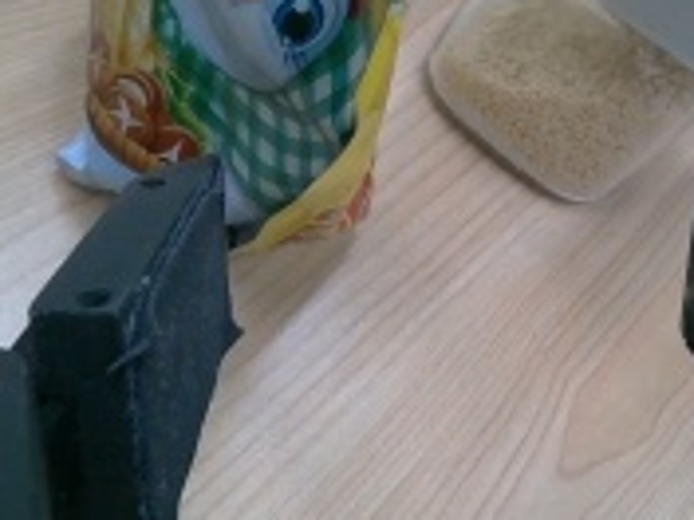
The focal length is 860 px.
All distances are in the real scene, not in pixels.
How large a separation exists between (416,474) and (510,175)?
9.9cm

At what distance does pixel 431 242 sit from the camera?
0.772ft

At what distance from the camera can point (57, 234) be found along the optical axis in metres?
0.20

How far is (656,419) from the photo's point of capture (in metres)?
0.23

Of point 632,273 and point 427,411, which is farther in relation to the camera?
point 632,273

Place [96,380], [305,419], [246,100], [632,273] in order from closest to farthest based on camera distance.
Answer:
[96,380] < [246,100] < [305,419] < [632,273]

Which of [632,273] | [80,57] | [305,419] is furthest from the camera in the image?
[632,273]

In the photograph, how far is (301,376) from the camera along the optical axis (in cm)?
20.5

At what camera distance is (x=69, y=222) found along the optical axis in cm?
20.2

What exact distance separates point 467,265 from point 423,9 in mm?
94

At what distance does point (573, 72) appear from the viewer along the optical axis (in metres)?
0.22

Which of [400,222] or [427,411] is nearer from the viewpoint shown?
[427,411]

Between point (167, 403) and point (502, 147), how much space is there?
186 mm

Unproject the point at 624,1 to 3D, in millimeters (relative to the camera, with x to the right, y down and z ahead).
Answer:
(66, -62, 199)

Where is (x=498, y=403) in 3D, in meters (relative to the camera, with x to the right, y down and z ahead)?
(0.039, 0.037, 0.220)

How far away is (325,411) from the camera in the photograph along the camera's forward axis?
20.3 centimetres

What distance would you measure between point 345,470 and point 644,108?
120mm

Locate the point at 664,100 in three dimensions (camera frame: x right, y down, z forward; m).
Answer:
(0.082, -0.041, 0.217)

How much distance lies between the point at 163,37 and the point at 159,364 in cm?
10.5

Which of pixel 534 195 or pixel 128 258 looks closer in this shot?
pixel 128 258

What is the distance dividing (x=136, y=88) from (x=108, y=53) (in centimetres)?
1.1

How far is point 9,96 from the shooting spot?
0.21 m

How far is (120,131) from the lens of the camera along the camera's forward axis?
0.605ft
